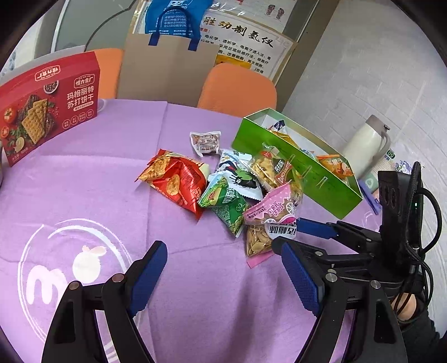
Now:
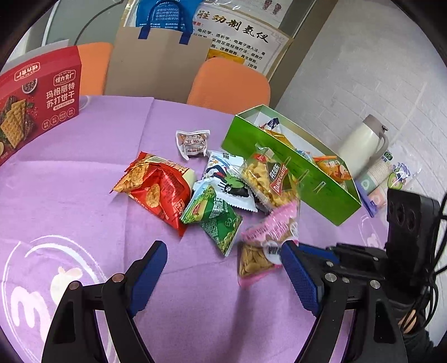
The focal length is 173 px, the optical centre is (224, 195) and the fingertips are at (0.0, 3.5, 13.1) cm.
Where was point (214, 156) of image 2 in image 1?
[226, 153]
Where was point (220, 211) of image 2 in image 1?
[232, 197]
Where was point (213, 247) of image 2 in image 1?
[224, 229]
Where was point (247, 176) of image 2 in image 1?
[255, 169]
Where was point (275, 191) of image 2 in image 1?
[279, 182]
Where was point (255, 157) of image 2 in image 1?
[262, 154]
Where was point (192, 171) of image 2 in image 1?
[207, 165]
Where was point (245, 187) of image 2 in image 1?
[253, 179]
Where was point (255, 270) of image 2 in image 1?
[260, 249]
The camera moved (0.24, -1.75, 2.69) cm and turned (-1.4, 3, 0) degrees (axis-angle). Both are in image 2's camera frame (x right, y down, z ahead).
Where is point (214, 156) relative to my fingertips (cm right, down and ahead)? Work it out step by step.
In image 1: (226, 153)
Lens distortion: small
Without the rotation = (226, 153) rotated by (1.4, -3, 0) degrees = (217, 148)
Parallax in y = 148 - 156 = -8 px, too small to triangulate
Estimated depth ≈ 22.4 cm
Right of the camera ≈ -1.3 cm
Down from the camera ≈ -5.2 cm
Offset = (right, down, depth) - fingertips = (-1.3, -5.2, 22.4) - (0.0, 3.5, 13.1) = (-1.3, -8.7, 9.3) cm
Would closing now pinch that exact spot? no
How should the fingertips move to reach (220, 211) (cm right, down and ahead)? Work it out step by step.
In image 1: (232, 197)
Lens distortion: small
Without the rotation = (232, 197) rotated by (1.4, -3, 0) degrees = (223, 193)
Parallax in y = 193 - 211 = -18 px
Pixels from centre = 193 - 195 = -2 px
Depth = (focal length · move down - pixels from centre · move ahead) / parallax = (173 · (-1.75) - (-2) · 2.69) / (-18) = (-302.75 - (-5.38)) / (-18) = -297.37 / (-18) = 16.5 cm
Right of the camera = (x - centre x) · depth / focal length = (220 - 224) · 16.5 / 173 = -0.4 cm
Down from the camera = (y - centre y) · depth / focal length = (211 - 195) · 16.5 / 173 = 1.5 cm
Offset = (right, down, depth) - fingertips = (-0.4, 1.5, 16.5) - (0.0, 3.5, 13.1) = (-0.4, -2.0, 3.4) cm
Would closing now pinch that exact spot? no
